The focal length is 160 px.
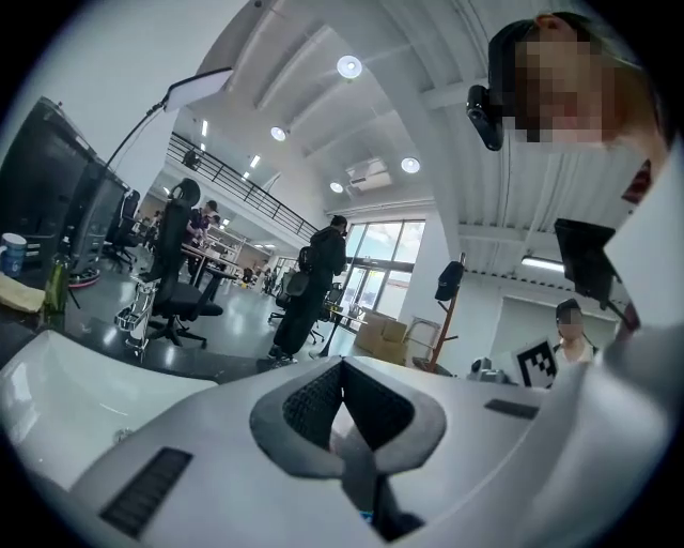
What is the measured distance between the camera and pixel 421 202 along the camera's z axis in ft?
14.931

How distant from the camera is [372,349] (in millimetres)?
3542

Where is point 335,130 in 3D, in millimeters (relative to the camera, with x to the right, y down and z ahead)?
(-191, -4489, 4008)

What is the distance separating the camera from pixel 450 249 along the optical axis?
8.267 ft

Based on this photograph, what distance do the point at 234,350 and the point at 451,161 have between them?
9.475ft

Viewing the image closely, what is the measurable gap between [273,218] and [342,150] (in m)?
3.416

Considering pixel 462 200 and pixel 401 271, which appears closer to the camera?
pixel 462 200

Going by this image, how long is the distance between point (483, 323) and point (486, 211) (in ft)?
8.557

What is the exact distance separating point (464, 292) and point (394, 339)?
2.042 metres

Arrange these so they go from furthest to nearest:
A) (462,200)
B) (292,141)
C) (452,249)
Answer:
(292,141) > (452,249) > (462,200)

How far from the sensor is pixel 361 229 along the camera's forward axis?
6440mm

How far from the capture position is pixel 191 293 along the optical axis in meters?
0.940

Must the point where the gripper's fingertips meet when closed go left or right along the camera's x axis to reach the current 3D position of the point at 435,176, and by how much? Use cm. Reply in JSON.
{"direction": "right", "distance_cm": 97.2}

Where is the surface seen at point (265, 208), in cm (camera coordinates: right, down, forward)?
(-275.8, -243.7, 533.5)

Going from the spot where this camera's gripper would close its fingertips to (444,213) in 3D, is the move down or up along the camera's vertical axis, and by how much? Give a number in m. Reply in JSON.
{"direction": "up", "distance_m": 0.863}

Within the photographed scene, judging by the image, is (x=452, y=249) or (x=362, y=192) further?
(x=362, y=192)

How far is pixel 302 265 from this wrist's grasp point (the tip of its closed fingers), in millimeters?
1503

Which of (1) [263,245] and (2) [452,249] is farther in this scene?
(1) [263,245]

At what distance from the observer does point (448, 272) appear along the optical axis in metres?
0.919

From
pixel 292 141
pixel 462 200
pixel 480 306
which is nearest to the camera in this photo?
pixel 462 200

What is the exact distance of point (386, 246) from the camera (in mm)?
5545

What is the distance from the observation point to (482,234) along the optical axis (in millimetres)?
1861

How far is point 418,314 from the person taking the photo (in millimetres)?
3898

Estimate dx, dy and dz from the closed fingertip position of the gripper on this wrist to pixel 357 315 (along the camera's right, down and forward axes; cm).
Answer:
(24.8, 58.3, 238.2)

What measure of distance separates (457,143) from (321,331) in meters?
3.920

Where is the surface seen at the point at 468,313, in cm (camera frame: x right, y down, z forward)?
(297.0, 89.1, 314.3)

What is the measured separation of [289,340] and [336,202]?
712.5 cm
